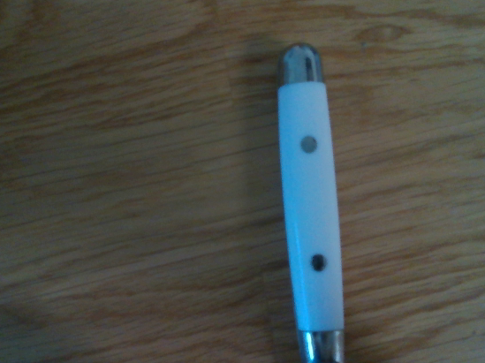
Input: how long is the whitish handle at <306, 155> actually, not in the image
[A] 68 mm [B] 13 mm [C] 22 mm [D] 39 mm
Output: A
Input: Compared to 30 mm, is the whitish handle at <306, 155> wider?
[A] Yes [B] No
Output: B
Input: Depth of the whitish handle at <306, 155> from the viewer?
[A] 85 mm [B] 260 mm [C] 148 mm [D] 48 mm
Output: C
